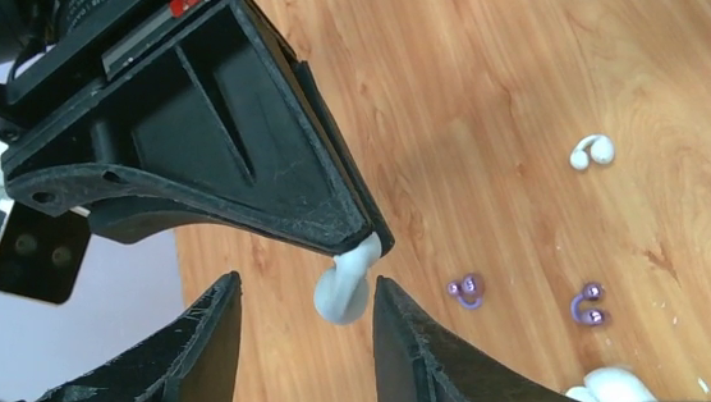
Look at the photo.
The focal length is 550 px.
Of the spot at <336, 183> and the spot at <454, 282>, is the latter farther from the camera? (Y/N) Y
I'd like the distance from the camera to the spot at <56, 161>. Around 17.5 centimeters
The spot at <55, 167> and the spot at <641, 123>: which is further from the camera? The spot at <641, 123>
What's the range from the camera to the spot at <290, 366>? Around 53.7 centimeters
